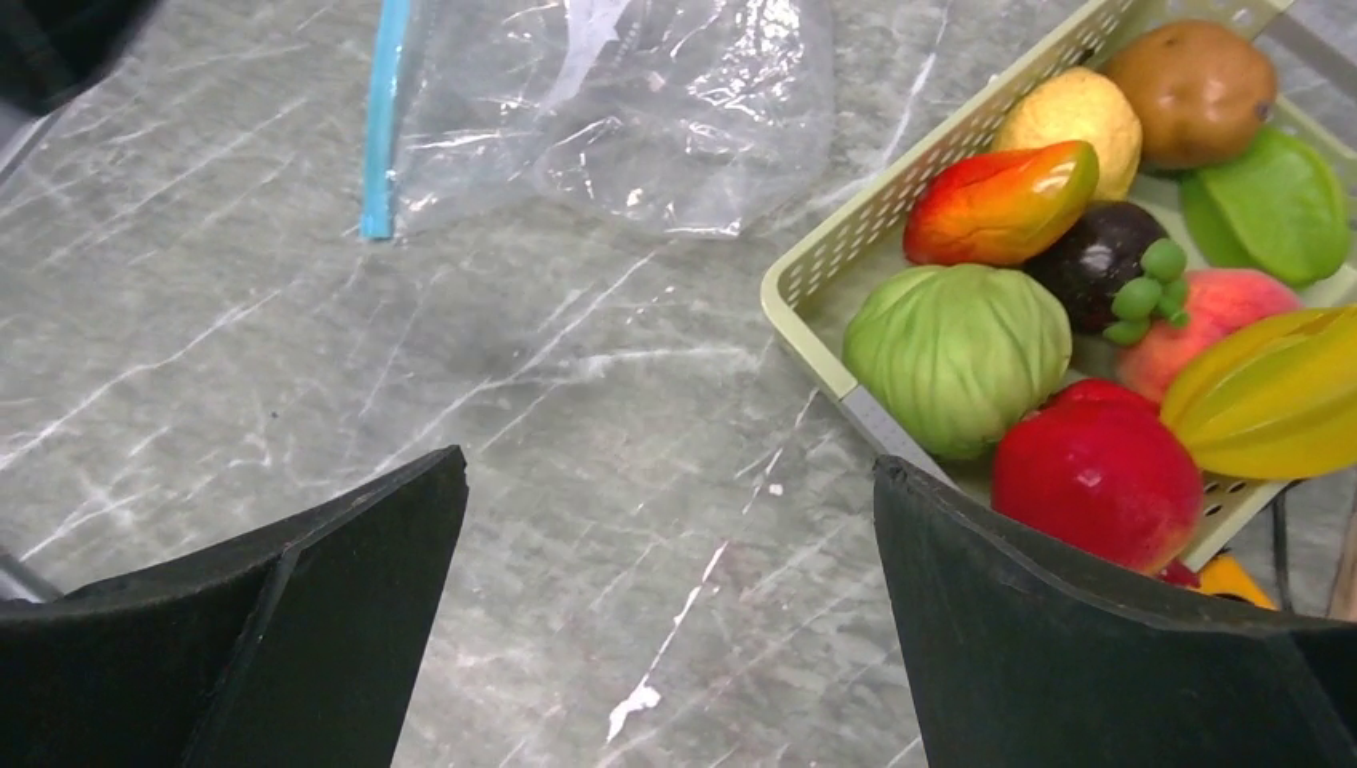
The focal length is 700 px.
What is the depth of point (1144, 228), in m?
0.307
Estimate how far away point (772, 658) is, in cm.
35.3
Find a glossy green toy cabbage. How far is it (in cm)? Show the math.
Location: (959, 344)
Edge pixels: (888, 412), (1029, 279)
Apparent size = sqrt((1029 - 888)**2 + (412 - 279)**2) = 194 px
Real size ~ 8.6 cm
Depth = focal length * real size / apparent size = 700 * 8.6 / 194 = 31.0 cm
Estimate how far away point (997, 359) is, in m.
0.285
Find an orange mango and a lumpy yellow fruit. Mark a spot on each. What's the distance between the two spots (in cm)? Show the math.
Orange mango: pixel (1000, 204), depth ~ 30.3 cm
Lumpy yellow fruit: pixel (1076, 108), depth ~ 33.1 cm
Gap across the image ~ 7.3 cm
Depth gap = 33.1 - 30.3 = 2.8 cm
Distance = sqrt(gap across the image**2 + depth gap**2) = sqrt(7.3**2 + 2.8**2) = 7.8 cm
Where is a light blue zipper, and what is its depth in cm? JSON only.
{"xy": [375, 228], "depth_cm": 41.3}
